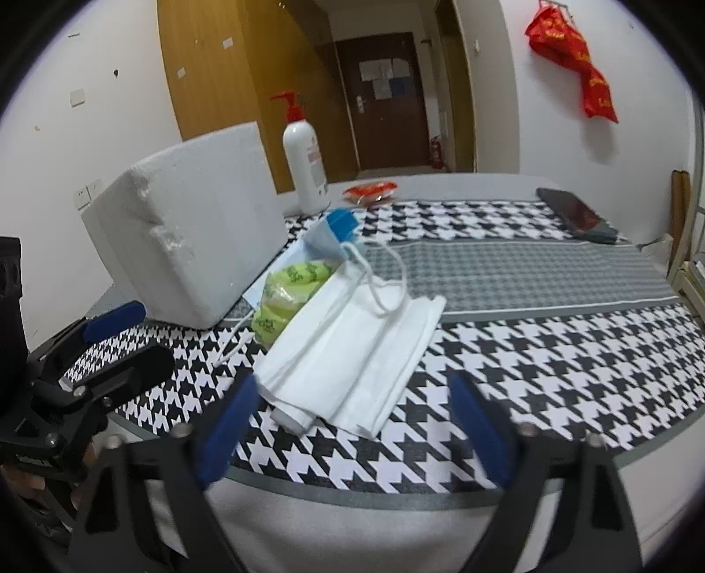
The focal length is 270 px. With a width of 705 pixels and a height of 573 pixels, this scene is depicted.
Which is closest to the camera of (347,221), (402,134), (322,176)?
(347,221)

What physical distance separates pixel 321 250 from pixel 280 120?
5.077ft

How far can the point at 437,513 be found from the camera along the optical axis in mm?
91

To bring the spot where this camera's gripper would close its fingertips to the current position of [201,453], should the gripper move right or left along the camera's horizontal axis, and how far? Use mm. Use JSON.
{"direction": "left", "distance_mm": 46}

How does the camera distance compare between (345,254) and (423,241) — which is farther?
(423,241)

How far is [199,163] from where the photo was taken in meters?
0.183

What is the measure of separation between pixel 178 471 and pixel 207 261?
7.67 inches

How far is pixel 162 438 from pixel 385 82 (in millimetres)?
3957

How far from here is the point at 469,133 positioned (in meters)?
2.096

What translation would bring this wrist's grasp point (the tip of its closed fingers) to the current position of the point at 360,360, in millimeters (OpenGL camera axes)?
(3, 1, -29)

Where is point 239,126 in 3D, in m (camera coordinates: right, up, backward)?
(-0.117, 0.179, -0.218)

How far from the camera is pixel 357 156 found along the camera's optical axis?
3.435m

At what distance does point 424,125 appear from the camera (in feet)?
9.914

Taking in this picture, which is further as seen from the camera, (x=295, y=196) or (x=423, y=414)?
(x=295, y=196)

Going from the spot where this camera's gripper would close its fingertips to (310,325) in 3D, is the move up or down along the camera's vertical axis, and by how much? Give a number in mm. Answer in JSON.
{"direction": "up", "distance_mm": 20}

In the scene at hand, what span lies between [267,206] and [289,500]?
0.922 ft

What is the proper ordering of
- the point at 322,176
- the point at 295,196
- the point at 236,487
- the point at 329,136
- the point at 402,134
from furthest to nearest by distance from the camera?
the point at 402,134 → the point at 329,136 → the point at 295,196 → the point at 322,176 → the point at 236,487

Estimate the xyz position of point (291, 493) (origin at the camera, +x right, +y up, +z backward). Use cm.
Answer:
(-3.2, -10.0, -11.1)

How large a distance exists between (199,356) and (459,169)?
290.2cm

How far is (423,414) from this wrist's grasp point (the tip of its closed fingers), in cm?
4.6

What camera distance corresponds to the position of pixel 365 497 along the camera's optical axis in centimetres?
10.5

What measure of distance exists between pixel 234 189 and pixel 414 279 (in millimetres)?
191

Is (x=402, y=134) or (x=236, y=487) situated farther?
(x=402, y=134)

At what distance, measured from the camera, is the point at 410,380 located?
155mm

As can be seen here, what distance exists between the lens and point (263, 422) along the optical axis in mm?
148

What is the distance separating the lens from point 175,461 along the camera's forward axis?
0.053 m

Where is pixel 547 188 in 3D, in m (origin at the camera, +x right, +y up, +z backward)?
(0.323, 0.186, -0.334)
